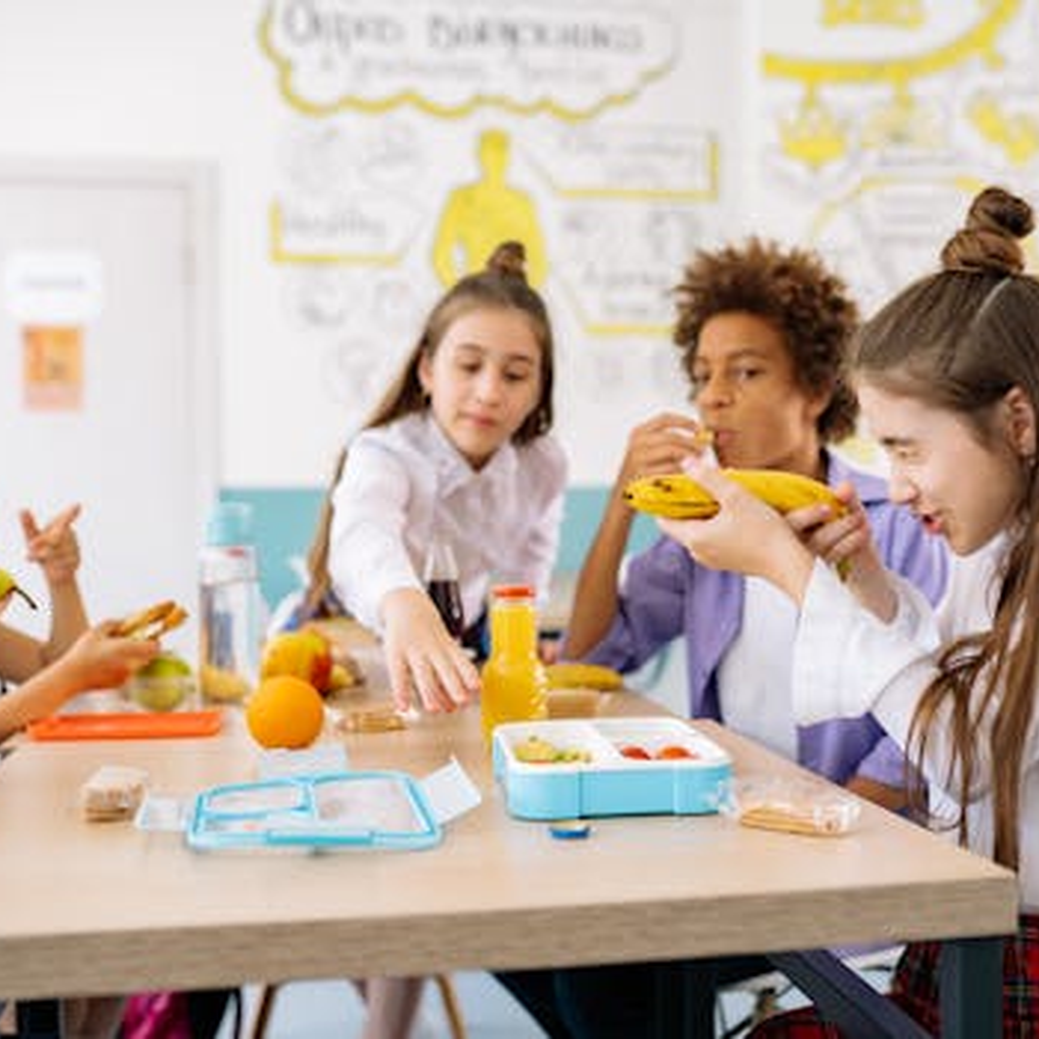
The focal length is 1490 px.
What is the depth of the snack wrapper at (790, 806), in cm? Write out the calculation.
Edges: (726, 799), (860, 814)
Physical size ≈ 9.4 cm
Size in pixels = √((860 − 726)² + (814 − 799)²) = 135 px
Distance = focal length × physical size ÷ size in pixels = 1490 × 9.4 ÷ 135 = 103.7 cm
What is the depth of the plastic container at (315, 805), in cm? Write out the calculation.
Edges: (186, 823), (438, 818)
Physical size ≈ 17.4 cm
Size in pixels = √((438 − 186)² + (823 − 818)²) = 252 px
Distance = focal length × physical size ÷ size in pixels = 1490 × 17.4 ÷ 252 = 102.9 cm
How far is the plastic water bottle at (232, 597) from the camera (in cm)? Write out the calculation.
Edges: (239, 502), (244, 691)
Physical size ≈ 22.6 cm
Size in pixels = √((244 − 239)² + (691 − 502)²) = 189 px
Distance = focal length × physical size ÷ size in pixels = 1490 × 22.6 ÷ 189 = 178.2 cm
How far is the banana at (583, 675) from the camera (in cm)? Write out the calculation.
Edges: (545, 674), (622, 678)
Physical size ≈ 9.1 cm
Size in pixels = √((622 − 545)² + (678 − 674)²) = 77 px
Distance = focal length × physical size ÷ size in pixels = 1490 × 9.1 ÷ 77 = 176.1 cm
